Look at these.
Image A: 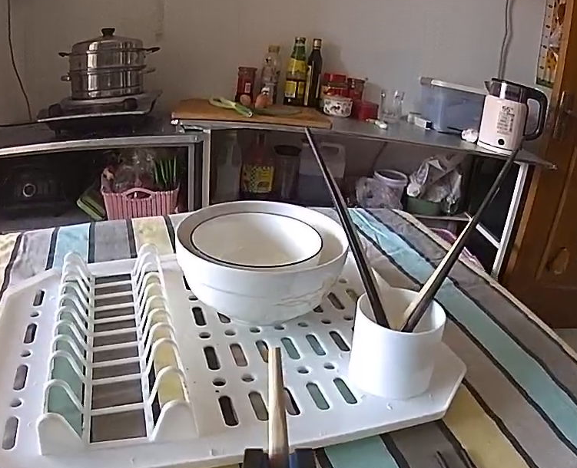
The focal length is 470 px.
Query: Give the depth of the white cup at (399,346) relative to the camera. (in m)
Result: approx. 0.316 m
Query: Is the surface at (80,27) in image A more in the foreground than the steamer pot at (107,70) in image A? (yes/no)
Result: no
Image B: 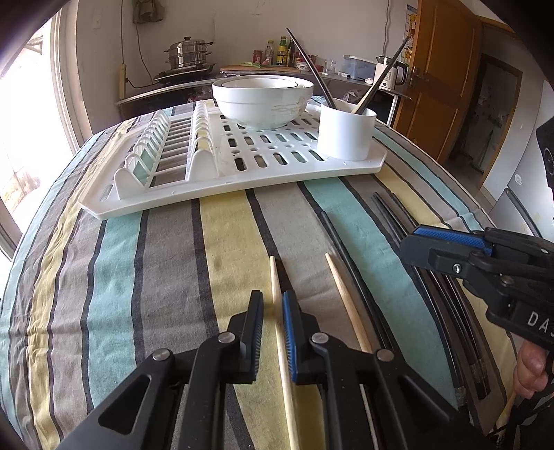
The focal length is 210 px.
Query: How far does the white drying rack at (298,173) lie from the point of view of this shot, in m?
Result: approx. 0.192 m
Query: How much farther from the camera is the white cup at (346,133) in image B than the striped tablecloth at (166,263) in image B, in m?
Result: approx. 0.062 m
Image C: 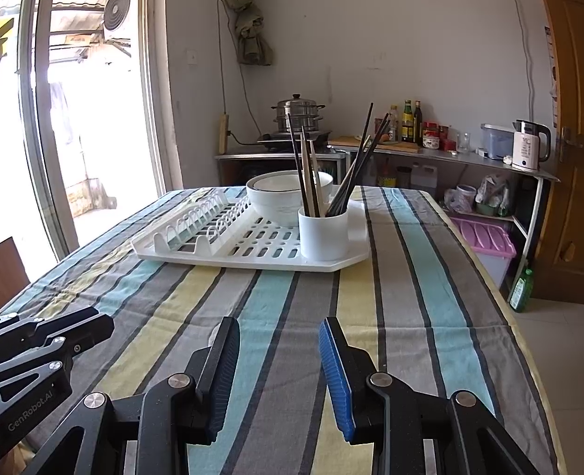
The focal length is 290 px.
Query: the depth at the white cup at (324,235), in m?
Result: approx. 0.365 m
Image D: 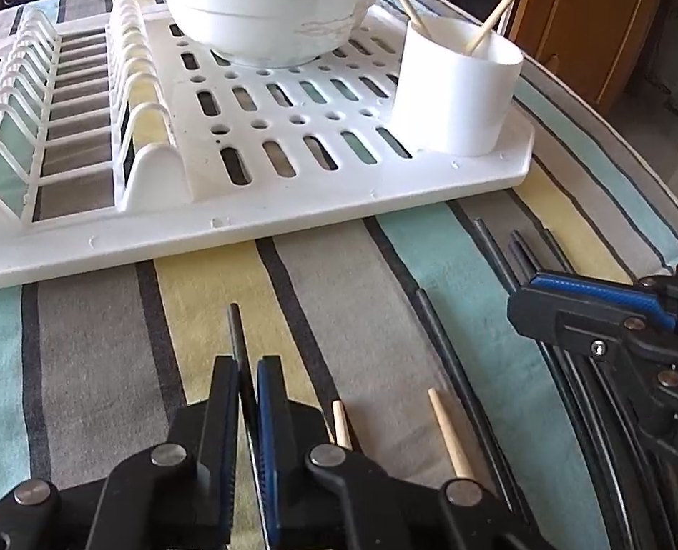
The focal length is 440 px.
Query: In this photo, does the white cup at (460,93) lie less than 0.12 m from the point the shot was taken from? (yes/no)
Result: no
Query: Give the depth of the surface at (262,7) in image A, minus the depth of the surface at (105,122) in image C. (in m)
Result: -0.851 m
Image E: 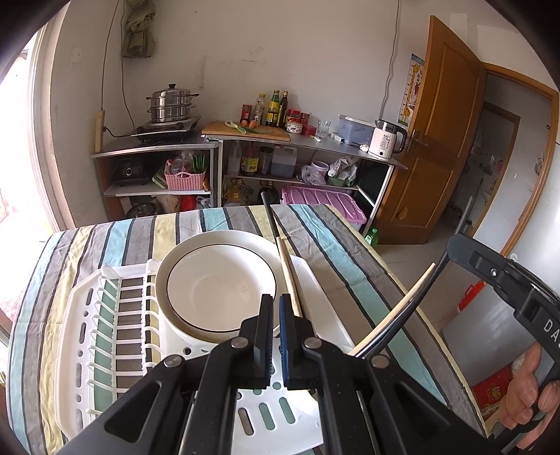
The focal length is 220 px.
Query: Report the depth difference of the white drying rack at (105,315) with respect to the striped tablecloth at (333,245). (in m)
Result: approx. -0.207 m
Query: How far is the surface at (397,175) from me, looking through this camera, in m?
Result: approx. 1.243 m
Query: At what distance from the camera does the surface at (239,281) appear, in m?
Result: approx. 0.252 m
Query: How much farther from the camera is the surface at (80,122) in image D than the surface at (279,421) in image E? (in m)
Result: 0.043 m
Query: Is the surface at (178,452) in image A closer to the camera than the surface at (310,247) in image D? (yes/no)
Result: no
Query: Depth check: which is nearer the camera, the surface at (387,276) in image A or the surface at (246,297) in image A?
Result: the surface at (246,297) in image A
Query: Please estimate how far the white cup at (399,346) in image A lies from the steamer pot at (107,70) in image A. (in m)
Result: approx. 1.276 m
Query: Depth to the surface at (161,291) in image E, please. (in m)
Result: approx. 0.192 m
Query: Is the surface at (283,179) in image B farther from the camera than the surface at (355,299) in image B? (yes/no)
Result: yes
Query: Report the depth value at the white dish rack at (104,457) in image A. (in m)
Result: approx. 0.255 m
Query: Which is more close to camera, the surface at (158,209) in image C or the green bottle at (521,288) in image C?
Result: the surface at (158,209) in image C
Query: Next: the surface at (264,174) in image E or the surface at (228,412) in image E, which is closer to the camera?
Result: the surface at (228,412) in image E
